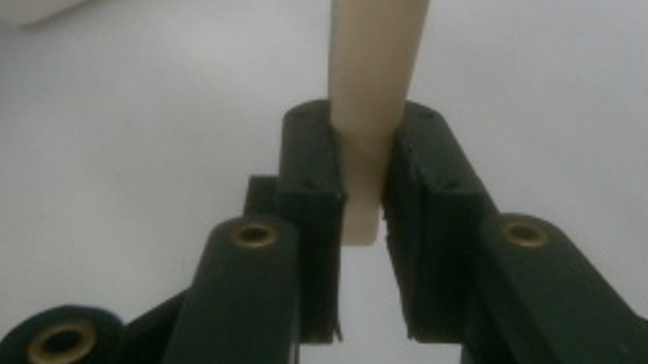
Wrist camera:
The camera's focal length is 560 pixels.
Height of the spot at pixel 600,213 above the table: 0.0cm.
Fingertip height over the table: 9.3cm.
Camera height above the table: 18.4cm.
